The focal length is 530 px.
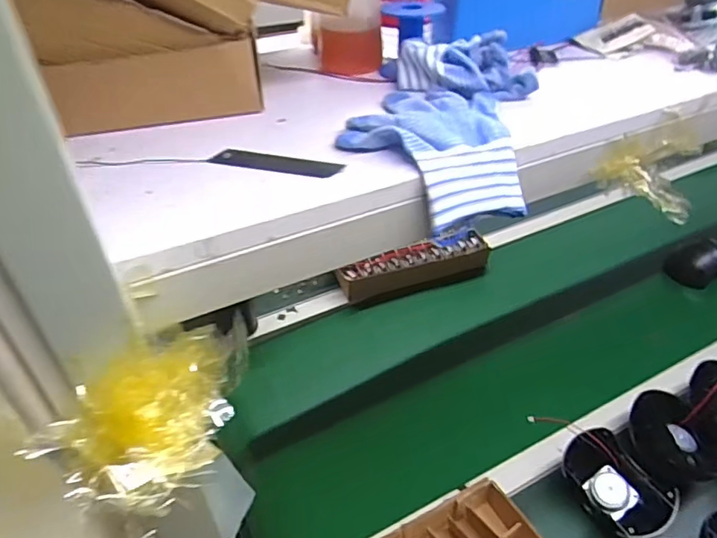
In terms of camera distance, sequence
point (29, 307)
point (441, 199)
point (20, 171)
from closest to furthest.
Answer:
point (20, 171) < point (29, 307) < point (441, 199)

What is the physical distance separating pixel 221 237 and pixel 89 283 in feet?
0.289

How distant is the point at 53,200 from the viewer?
0.228 metres

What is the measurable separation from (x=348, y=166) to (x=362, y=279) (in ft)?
2.062

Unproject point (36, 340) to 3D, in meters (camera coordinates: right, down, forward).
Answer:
(-0.157, 0.035, 0.264)

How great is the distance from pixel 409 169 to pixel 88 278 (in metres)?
0.218

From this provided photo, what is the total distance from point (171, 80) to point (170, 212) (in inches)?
5.82

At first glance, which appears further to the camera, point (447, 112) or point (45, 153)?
point (447, 112)

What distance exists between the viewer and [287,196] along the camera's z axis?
36.0 centimetres

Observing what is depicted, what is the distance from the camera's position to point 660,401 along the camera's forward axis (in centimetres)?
78.8

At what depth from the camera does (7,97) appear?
20.0cm

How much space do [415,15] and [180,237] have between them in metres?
0.339

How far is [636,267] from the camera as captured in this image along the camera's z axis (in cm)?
105.9

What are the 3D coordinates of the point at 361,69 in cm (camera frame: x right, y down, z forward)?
(0.3, -20.7, 55.4)

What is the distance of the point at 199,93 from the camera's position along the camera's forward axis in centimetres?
44.3

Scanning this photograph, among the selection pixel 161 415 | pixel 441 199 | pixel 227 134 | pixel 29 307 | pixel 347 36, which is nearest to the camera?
pixel 29 307

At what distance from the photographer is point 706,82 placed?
1.678 ft

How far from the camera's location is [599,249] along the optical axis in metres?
1.061

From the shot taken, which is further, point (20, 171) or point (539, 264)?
point (539, 264)

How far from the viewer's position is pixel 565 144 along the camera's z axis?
434mm

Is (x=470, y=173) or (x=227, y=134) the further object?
(x=227, y=134)

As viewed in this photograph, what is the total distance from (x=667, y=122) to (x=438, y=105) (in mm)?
219

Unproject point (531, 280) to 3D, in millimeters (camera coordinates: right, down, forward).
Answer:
(359, 24, 1101)
